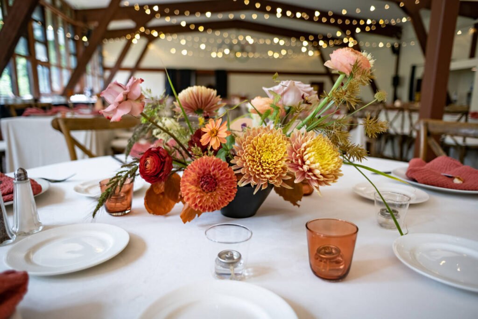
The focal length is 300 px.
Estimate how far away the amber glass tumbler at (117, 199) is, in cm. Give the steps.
Endpoints: (110, 178), (110, 215)
True span ≈ 9.8 cm
Span in pixels = 215 - 178 = 37 px
Depth = focal length · true span / span in pixels = 300 · 9.8 / 37 = 79.5 cm
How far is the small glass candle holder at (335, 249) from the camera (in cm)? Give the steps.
Endpoints: (331, 218), (331, 281)
True span ≈ 10.8 cm
Span in pixels = 281 - 218 = 63 px
Depth = focal length · true span / span in pixels = 300 · 10.8 / 63 = 51.4 cm
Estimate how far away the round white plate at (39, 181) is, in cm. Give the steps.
Endpoints: (5, 205), (45, 180)
True span ≈ 15.4 cm
Span in pixels = √((45 - 5)² + (205 - 180)²) = 47 px
Depth = focal length · true span / span in pixels = 300 · 15.4 / 47 = 98.3 cm
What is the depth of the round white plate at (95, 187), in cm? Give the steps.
Endpoints: (73, 188), (145, 184)
True span ≈ 24.2 cm
Span in pixels = √((145 - 73)² + (188 - 184)²) = 72 px
Depth = focal length · true span / span in pixels = 300 · 24.2 / 72 = 100.8 cm
